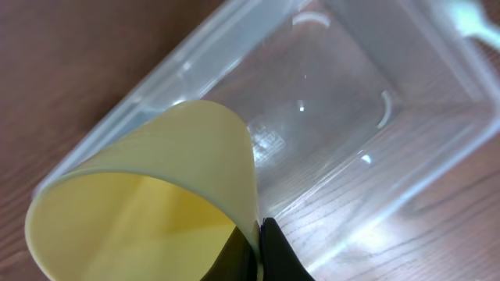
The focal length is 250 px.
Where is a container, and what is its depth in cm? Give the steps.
Position in the image: (355, 79)
Opposite edges: (197, 29), (362, 230)
Apparent size = sqrt((362 - 197)^2 + (230 - 29)^2) = 260 px
Physical size ≈ 28.5 cm
Depth = focal length * physical size / apparent size = 250 * 28.5 / 260 = 27.4 cm
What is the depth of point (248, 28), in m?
0.26
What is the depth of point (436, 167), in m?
0.27
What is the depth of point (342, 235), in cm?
28.8
